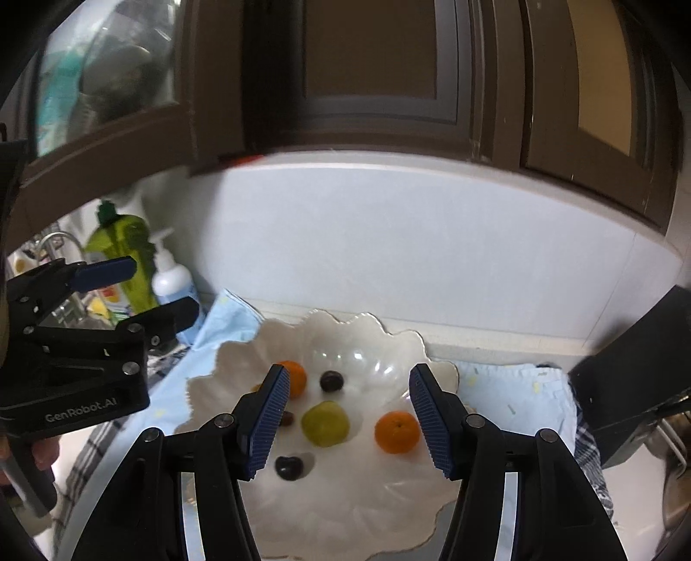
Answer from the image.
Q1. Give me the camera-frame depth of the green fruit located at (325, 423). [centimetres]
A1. approximately 23.3 centimetres

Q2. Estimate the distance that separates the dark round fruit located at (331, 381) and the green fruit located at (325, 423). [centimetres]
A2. approximately 7.0 centimetres

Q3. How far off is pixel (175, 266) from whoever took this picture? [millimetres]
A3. approximately 310 millimetres

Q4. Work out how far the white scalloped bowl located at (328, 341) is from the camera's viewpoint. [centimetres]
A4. approximately 33.1 centimetres

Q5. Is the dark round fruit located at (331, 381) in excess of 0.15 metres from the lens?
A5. yes

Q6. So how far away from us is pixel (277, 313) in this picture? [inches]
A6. approximately 14.5 inches

